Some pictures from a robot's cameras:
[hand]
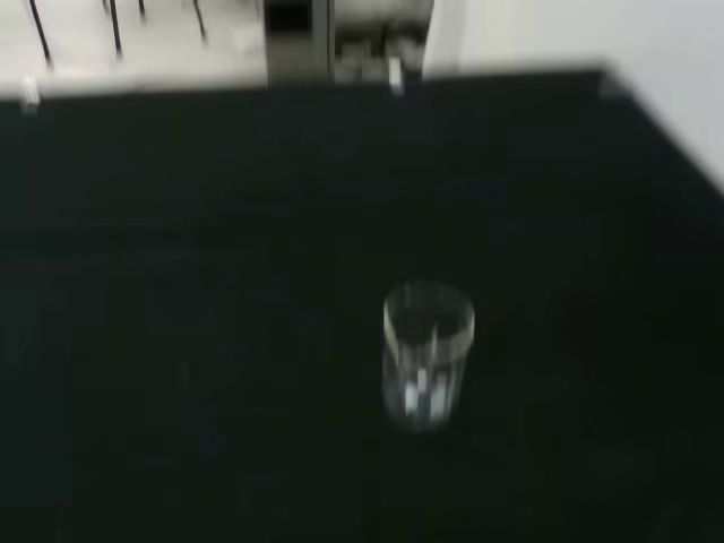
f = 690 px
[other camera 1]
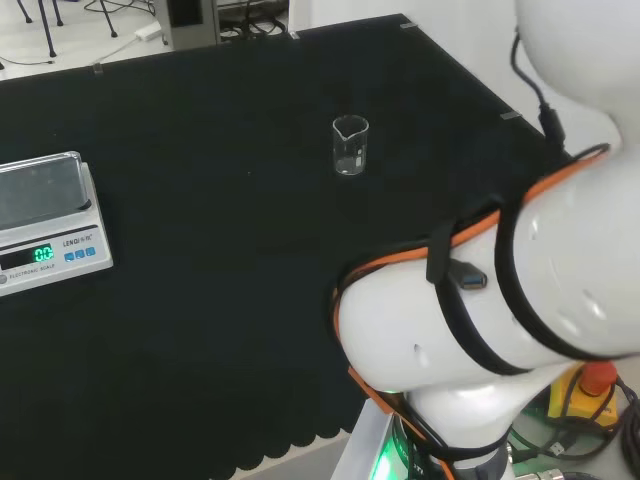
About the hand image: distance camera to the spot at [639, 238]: 0.750 meters.
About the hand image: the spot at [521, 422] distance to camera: 0.571 meters.
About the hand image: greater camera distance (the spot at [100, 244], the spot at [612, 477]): The spot at [100, 244].
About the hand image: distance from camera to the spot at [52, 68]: 2.536 meters.
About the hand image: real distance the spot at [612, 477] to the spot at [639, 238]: 0.307 meters.
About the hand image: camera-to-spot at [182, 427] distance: 0.554 meters.
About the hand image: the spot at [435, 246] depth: 0.729 meters.
